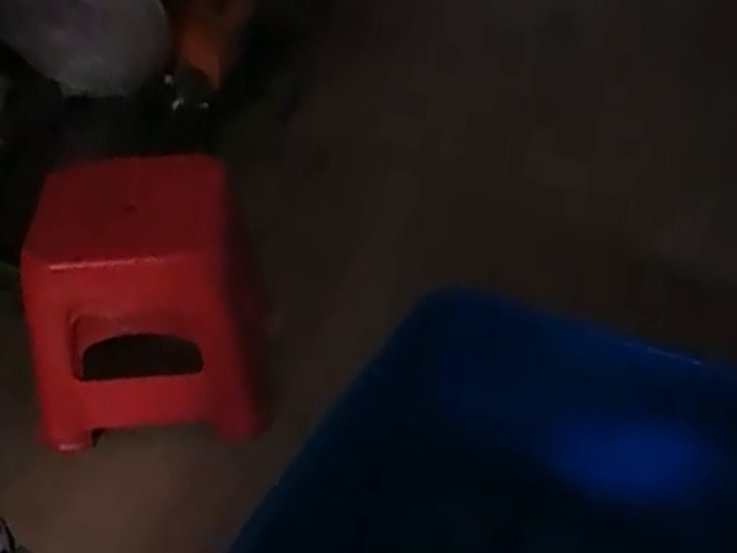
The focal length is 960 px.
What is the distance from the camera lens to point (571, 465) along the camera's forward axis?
1019 mm

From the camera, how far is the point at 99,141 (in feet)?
5.40

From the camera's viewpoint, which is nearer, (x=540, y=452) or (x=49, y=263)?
(x=540, y=452)

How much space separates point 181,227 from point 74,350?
20.0cm

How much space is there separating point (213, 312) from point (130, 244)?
0.428 feet

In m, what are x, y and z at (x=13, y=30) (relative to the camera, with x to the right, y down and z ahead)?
(-0.586, -0.407, 1.613)

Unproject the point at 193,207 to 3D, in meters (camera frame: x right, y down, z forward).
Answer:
(-0.224, -0.088, 1.241)

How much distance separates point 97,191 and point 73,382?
0.826 feet

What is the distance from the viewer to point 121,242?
46.39 inches

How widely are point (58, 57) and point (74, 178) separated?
16.95 inches

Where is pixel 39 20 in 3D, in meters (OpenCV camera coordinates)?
(-0.537, -0.419, 1.593)

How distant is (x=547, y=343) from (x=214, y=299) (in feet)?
1.41

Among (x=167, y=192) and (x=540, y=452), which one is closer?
(x=540, y=452)

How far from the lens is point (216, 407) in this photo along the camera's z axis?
3.977 feet

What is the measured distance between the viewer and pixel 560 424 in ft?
3.34

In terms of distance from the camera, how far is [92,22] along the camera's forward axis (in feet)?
5.28

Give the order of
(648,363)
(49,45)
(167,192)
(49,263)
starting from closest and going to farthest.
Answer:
1. (648,363)
2. (49,263)
3. (167,192)
4. (49,45)

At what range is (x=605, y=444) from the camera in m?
1.00

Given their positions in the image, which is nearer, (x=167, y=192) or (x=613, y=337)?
(x=613, y=337)

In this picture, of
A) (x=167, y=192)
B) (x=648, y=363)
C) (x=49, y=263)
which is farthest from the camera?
(x=167, y=192)

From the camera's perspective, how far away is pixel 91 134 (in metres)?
1.65

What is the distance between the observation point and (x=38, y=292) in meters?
1.16

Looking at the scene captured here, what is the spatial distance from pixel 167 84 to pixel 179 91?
3.3 centimetres
